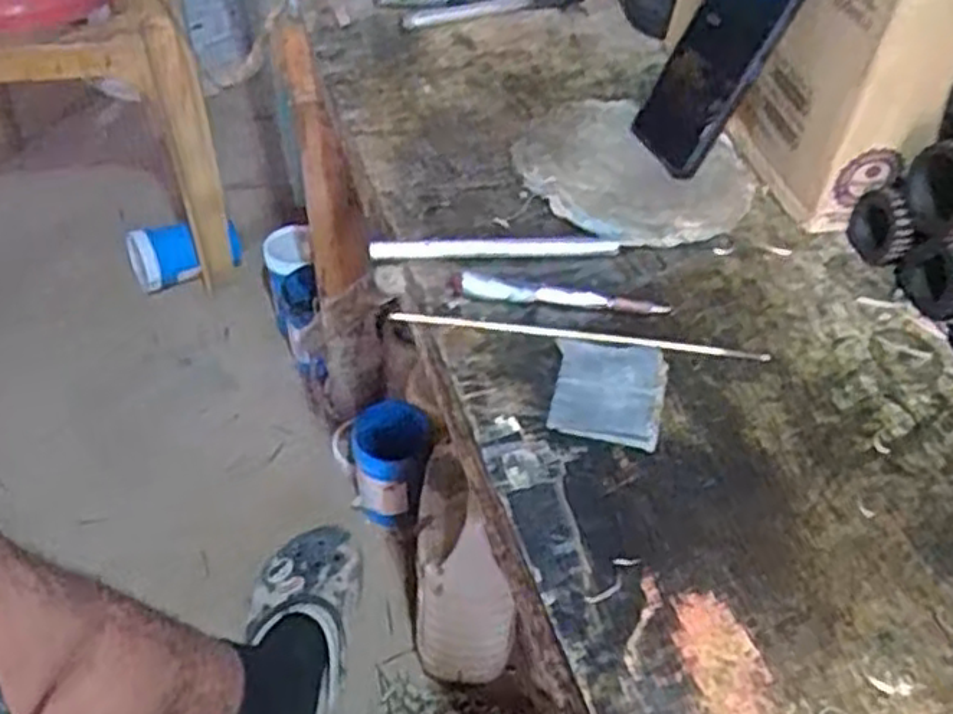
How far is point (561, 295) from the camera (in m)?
0.556
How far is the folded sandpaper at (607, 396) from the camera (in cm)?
51.3
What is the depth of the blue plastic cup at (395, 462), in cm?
104.7
